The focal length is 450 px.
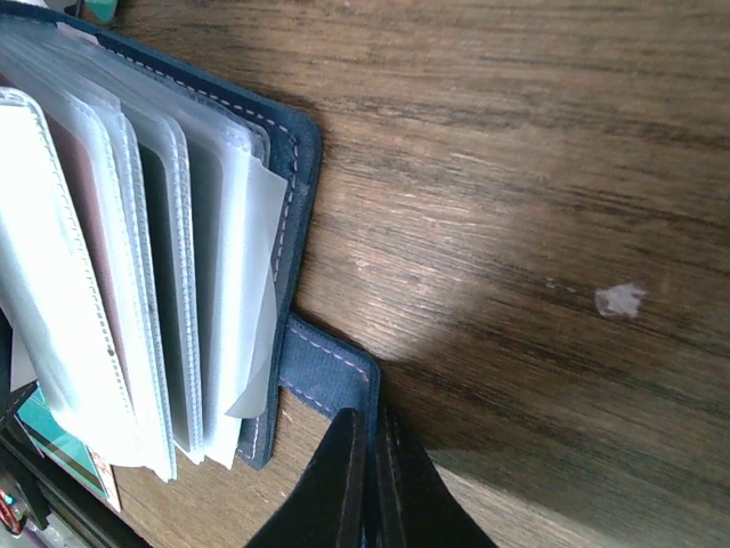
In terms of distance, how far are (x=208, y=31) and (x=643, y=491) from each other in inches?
4.23

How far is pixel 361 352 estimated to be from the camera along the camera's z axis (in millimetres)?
92

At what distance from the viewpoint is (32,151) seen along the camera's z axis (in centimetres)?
6.1

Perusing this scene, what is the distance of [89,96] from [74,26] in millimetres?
45

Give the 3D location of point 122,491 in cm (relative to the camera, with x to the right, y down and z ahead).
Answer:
(-12.7, 11.5, 23.2)

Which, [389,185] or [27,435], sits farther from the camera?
[27,435]

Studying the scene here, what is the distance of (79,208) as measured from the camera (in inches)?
2.66

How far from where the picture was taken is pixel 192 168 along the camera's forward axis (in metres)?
0.075

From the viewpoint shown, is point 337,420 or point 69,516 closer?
point 337,420

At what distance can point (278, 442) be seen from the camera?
0.125 m

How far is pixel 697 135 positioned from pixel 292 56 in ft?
0.190

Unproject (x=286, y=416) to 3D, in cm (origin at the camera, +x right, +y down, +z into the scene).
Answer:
(-2.0, 3.7, 11.7)

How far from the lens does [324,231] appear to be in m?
0.084

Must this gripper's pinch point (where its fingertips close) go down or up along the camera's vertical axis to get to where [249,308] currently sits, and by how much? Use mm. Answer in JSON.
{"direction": "up", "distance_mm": 28}

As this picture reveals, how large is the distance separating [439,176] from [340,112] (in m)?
0.020

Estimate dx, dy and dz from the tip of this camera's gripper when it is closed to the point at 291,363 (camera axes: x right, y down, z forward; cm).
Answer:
(-1.8, -1.4, 0.5)

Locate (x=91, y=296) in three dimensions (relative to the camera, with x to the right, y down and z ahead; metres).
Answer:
(-0.046, 0.004, 0.074)

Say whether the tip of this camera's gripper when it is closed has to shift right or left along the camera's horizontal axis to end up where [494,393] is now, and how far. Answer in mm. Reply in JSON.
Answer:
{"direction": "right", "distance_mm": 22}

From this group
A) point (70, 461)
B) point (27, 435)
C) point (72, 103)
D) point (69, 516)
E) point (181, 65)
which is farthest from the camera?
point (69, 516)

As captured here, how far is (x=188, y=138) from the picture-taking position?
73mm

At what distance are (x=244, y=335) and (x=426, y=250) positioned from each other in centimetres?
4.2

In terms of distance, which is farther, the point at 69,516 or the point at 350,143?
the point at 69,516

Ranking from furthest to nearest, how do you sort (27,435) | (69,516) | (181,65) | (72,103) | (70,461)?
(69,516) > (27,435) > (70,461) > (181,65) > (72,103)

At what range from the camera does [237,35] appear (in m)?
0.077

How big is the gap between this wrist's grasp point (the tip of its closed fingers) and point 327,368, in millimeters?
17

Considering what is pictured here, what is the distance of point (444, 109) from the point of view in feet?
0.206
